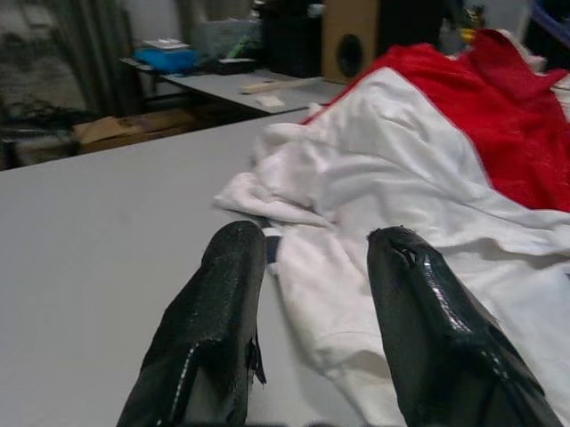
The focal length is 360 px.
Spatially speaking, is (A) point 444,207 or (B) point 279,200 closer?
(A) point 444,207

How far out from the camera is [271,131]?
0.518 metres

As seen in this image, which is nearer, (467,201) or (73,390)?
(73,390)

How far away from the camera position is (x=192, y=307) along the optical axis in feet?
0.216

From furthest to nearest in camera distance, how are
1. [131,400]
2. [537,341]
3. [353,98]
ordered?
[353,98]
[537,341]
[131,400]

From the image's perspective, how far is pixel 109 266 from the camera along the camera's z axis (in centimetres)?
34.0

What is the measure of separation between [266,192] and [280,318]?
0.184 meters

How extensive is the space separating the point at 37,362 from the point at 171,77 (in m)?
1.321

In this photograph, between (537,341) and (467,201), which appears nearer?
(537,341)

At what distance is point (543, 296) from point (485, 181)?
10.9cm

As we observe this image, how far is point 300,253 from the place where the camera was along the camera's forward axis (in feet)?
1.071

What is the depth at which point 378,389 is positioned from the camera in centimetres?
21.5

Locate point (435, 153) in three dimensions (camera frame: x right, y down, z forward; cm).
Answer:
(12.5, -5.8, 31.4)

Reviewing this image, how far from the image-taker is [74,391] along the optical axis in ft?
0.733

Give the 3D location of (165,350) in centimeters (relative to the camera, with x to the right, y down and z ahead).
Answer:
(-2.1, 2.2, 6.1)

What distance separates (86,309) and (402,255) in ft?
0.948

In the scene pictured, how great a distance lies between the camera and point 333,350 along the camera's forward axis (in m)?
0.222

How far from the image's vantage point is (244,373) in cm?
7.3

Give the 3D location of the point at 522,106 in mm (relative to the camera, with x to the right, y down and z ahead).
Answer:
(251, -124, 391)

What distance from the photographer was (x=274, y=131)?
511mm

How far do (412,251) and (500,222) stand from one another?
0.796ft

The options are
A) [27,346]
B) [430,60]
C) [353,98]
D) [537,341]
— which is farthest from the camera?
[430,60]
